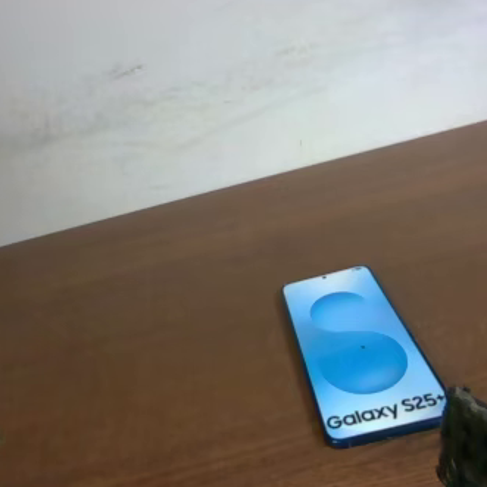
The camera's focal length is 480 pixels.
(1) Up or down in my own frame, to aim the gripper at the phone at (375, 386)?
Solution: The gripper should go down.
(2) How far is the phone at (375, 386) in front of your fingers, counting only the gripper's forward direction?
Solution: 0.156m or so.
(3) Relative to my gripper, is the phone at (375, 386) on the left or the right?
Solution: For the phone at (375, 386), it's right.
